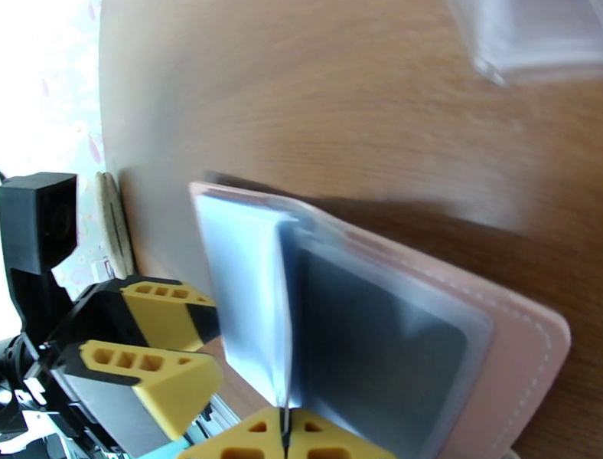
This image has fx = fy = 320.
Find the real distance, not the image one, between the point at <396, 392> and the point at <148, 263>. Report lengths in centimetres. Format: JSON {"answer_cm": 32.1}
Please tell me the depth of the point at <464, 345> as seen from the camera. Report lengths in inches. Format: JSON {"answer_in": 2.2}
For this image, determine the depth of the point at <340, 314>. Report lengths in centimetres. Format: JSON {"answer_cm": 8.6}
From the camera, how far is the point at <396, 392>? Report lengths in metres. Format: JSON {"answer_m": 0.074}
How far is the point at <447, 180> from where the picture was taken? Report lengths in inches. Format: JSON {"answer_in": 2.5}
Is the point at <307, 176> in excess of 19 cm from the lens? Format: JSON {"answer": false}
